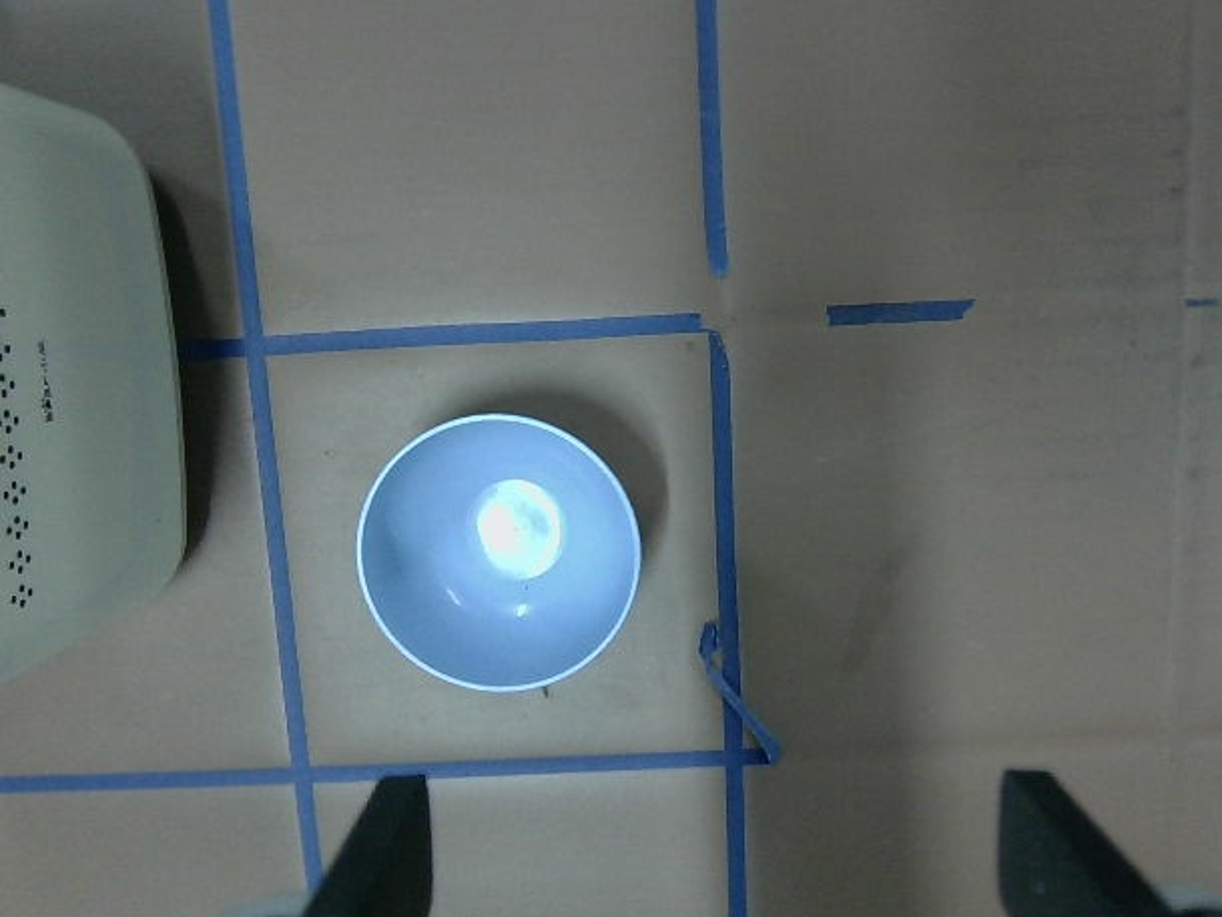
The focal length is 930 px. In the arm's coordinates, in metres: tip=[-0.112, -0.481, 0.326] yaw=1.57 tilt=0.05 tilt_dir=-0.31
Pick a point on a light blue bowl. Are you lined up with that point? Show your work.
Light blue bowl: at (496, 534)
Spot straight below the gripper: (681, 462)
Offset right in the image ≈ -0.098 m
Offset up in the image ≈ -0.038 m
Image right, in the arm's axes = (cos(yaw), sin(yaw)) = (cos(1.57), sin(1.57)) = (0.001, 1.000)
Image up, in the arm's axes = (-sin(yaw), cos(yaw)) = (-1.000, 0.001)
Move = offset right · image right + offset up · image up = -0.098 · (0.001, 1.000) + (-0.038) · (-1.000, 0.001) = (0.038, -0.098) m
New position = tip + move = (-0.112, -0.481) + (0.038, -0.098) = (-0.074, -0.579) m
Length of the move = √(0.038² + (-0.098)²) = 0.105 m
Lined up (within 0.02 m)? 0.105 ≥ 0.02, so no
